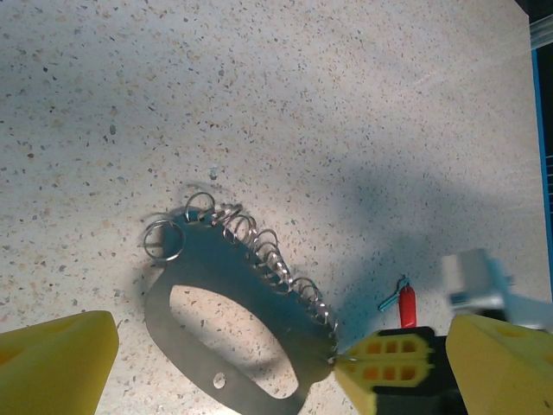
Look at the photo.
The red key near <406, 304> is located 11 in from the end effector's fingertips.
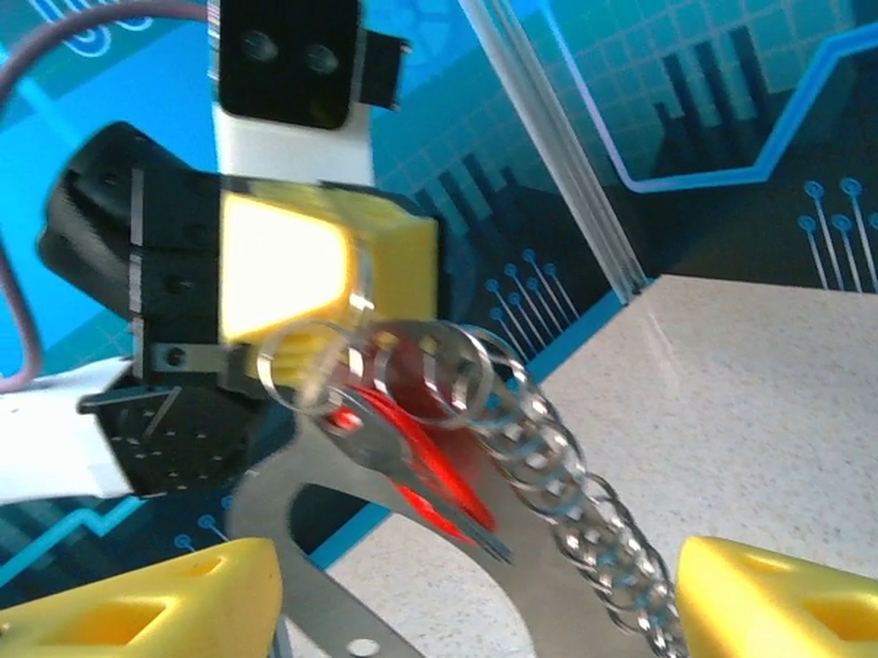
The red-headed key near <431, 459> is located 1 in from the end effector's fingertips.
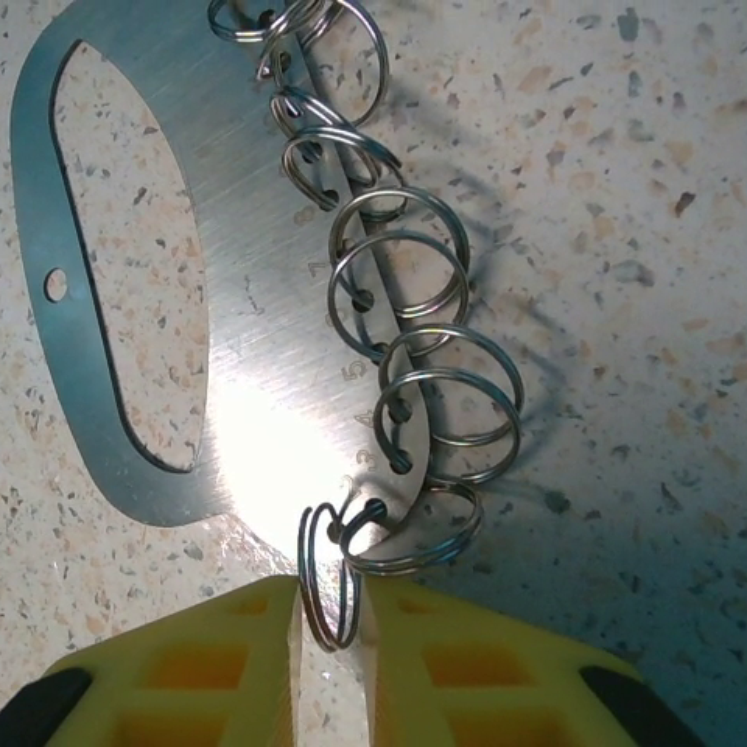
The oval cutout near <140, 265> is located 3 in from the end effector's fingertips.
